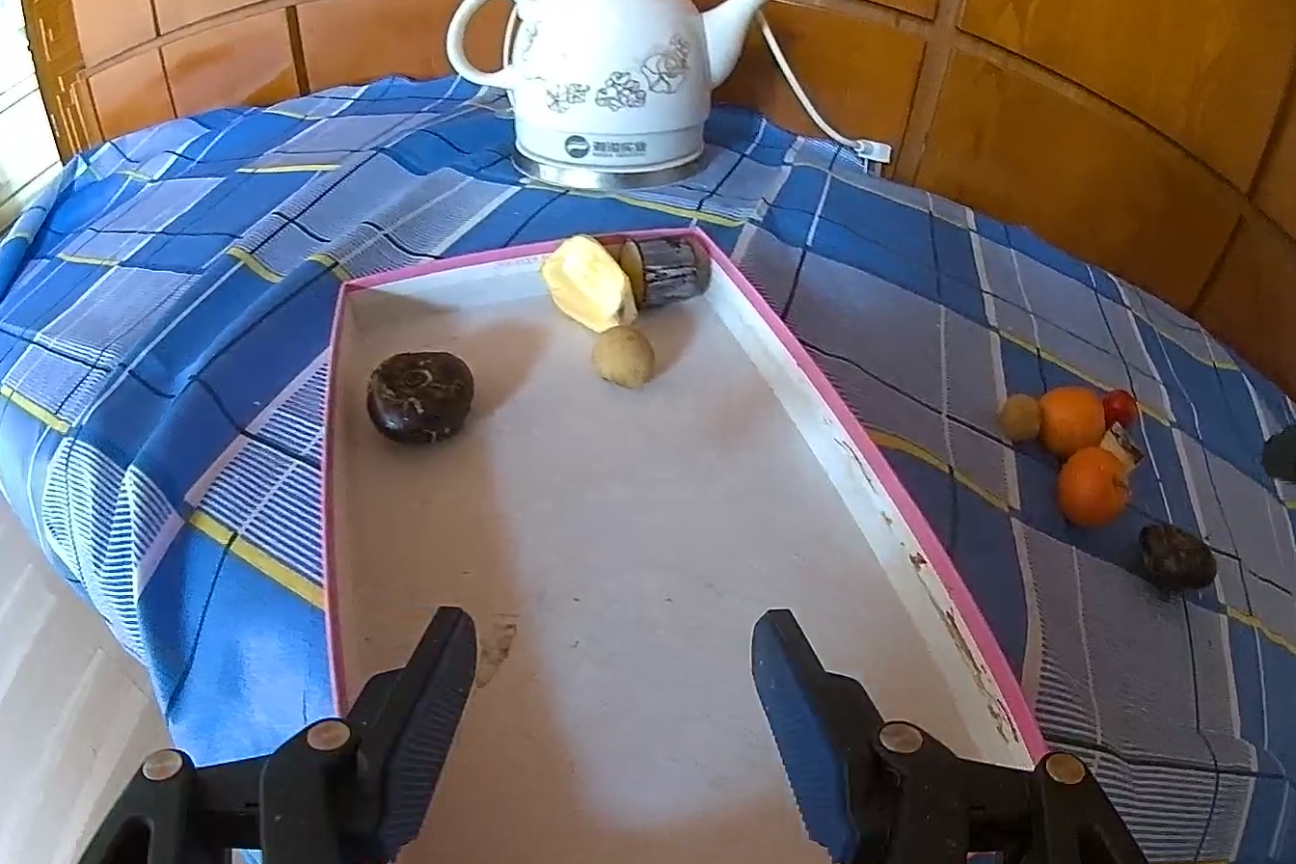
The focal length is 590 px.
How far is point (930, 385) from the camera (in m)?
0.277
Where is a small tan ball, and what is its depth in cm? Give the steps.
Location: (624, 358)
Edge pixels: (609, 329), (638, 388)
Apparent span = √((638 − 609)² + (388 − 329)²) = 66 px
Actual span ≈ 2.8 cm
Distance from the camera = focal length × actual span / apparent span = 590 × 2.8 / 66 = 25.0 cm
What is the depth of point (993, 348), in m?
0.307
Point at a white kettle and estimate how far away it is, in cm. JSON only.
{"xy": [612, 81], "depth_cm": 33.2}
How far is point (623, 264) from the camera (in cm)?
28.0
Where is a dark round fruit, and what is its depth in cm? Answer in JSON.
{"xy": [421, 396], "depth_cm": 21.7}
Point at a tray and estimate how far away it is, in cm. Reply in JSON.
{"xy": [849, 447], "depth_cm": 21.1}
